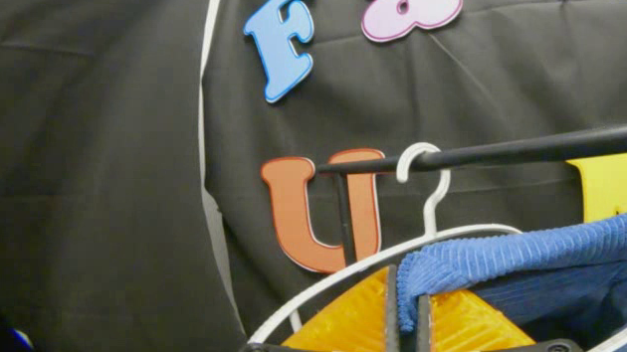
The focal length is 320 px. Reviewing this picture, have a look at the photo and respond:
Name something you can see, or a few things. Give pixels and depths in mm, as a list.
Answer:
- blue garment (571, 253): 106 mm

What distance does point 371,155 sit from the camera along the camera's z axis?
0.58 meters

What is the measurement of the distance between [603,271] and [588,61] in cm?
46.7

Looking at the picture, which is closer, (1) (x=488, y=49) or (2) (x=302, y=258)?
(1) (x=488, y=49)

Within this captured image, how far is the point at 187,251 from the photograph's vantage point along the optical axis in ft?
2.39

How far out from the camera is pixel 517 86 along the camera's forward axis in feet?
1.39

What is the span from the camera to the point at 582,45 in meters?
0.34

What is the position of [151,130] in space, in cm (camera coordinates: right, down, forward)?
(-40.6, -10.2, 70.6)

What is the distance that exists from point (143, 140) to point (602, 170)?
92.0cm

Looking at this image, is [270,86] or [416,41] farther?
[270,86]

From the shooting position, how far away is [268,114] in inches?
28.87

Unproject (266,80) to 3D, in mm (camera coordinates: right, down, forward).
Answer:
(-123, -252, 731)

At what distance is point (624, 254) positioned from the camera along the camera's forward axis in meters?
0.10

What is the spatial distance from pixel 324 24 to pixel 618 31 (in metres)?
0.61

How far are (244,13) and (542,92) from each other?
79.1 cm

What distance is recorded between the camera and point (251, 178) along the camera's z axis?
0.76 metres

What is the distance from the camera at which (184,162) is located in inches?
29.81

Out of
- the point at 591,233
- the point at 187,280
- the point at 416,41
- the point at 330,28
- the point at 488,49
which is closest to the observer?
the point at 591,233
